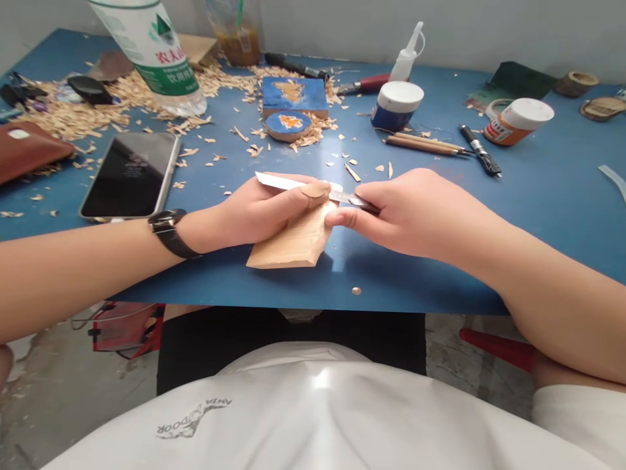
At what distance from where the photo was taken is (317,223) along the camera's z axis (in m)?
0.16

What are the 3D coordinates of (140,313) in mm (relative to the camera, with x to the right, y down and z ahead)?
(-822, 501, 1018)

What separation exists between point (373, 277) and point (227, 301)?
157 mm

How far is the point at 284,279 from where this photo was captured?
216 mm

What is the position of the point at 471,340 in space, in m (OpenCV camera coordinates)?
(0.805, 0.708, 0.965)

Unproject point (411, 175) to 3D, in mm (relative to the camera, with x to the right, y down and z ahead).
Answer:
(74, -59, 148)

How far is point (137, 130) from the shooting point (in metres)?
0.31

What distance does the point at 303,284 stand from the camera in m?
0.22

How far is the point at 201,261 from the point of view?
0.705ft

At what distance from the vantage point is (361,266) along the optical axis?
0.737 ft

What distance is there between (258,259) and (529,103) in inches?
18.68

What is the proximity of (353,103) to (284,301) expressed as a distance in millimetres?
426

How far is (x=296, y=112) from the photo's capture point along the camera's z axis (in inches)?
12.17

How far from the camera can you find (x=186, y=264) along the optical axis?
8.47 inches

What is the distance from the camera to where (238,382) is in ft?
0.72

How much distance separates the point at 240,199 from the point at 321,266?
12.1 centimetres

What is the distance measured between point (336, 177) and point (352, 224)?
147 millimetres
